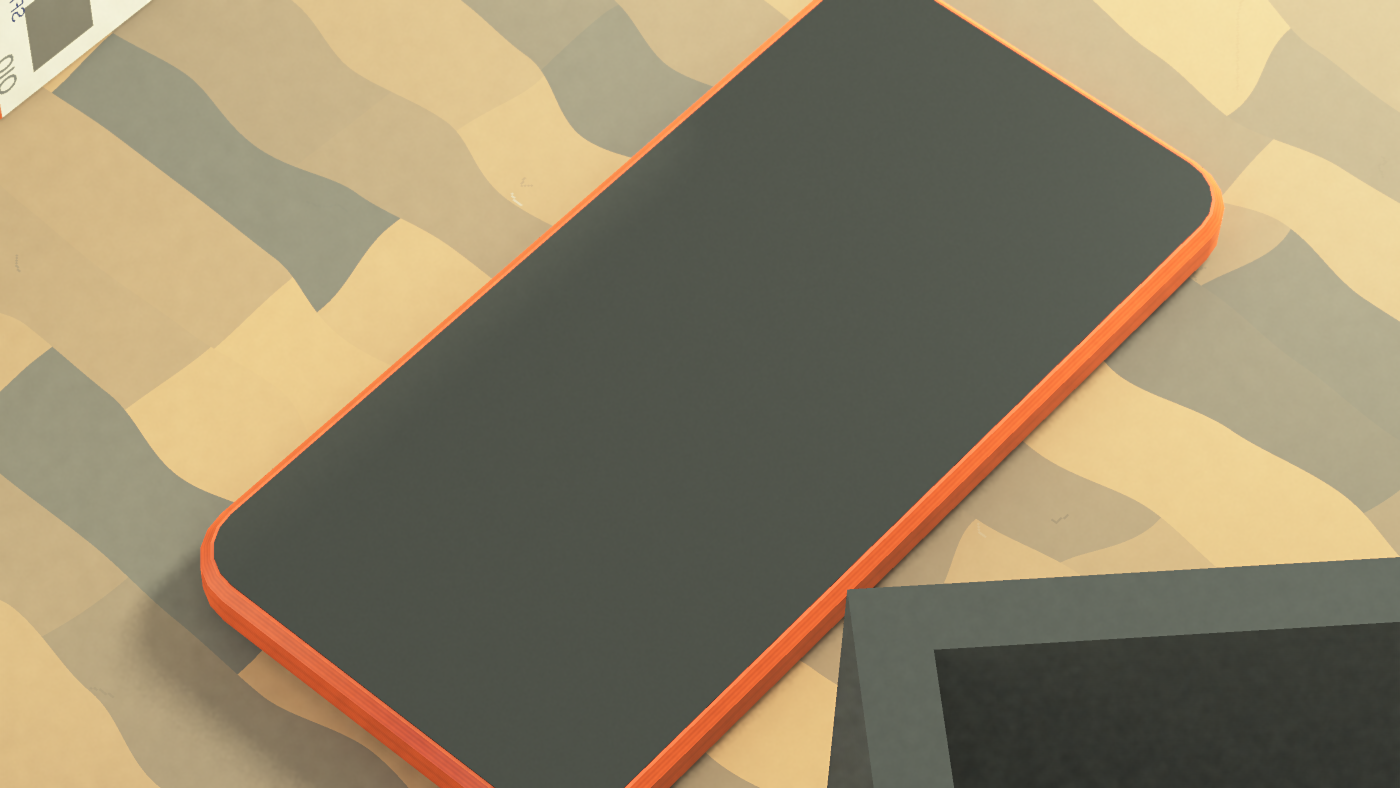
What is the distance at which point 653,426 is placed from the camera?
0.582m

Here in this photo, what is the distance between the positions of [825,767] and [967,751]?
6.1 cm

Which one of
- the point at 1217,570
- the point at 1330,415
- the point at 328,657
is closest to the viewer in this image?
the point at 1217,570

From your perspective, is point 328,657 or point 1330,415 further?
point 1330,415

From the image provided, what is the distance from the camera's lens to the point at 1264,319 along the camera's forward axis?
60.7 cm

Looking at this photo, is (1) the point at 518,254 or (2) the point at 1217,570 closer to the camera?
(2) the point at 1217,570

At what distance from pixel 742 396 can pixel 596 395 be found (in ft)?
0.069

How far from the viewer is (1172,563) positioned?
58.0cm

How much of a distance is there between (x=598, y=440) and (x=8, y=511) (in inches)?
3.31

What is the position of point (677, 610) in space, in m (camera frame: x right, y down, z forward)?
(-0.003, 0.030, 0.563)

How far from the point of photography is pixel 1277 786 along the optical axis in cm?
51.3

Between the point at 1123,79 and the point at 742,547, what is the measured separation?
0.370ft

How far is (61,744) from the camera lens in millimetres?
557

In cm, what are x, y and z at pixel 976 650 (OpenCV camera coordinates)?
(3.3, 3.0, 48.2)

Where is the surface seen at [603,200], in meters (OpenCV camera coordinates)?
(-0.014, -0.029, 0.607)

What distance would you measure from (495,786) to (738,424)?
0.069 metres

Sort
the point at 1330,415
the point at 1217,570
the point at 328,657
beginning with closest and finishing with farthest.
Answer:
the point at 1217,570
the point at 328,657
the point at 1330,415

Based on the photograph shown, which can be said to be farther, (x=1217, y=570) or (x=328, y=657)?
(x=328, y=657)

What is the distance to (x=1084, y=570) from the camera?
57.9cm

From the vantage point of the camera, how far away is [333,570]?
1.856ft

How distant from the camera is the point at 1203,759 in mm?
506

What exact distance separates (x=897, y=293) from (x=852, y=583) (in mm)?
51

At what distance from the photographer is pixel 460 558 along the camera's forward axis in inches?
22.34
